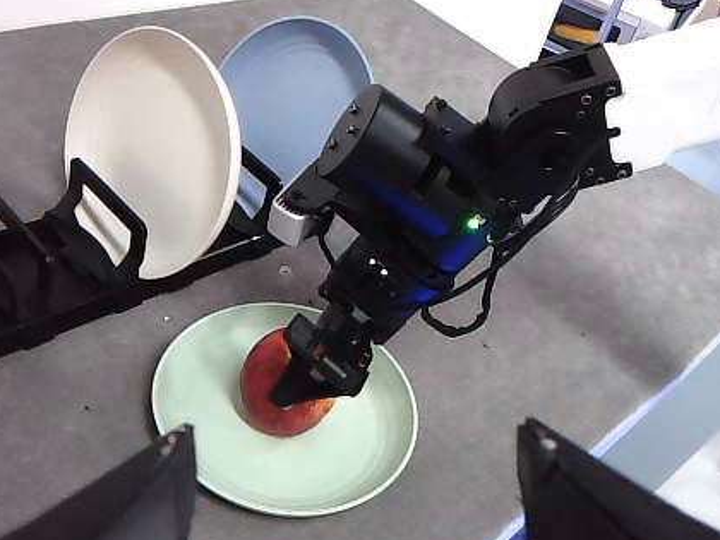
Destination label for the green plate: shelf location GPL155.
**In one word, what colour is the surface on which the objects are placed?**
Grey

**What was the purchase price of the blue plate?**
The photo cannot show this.

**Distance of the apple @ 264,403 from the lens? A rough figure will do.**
around 56 cm

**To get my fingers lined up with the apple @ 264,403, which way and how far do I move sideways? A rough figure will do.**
left by 7 cm

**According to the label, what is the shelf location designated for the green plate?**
The designated shelf location for the green plate is GPL155.

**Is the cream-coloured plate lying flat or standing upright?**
The cream-coloured plate is standing upright in a rack.

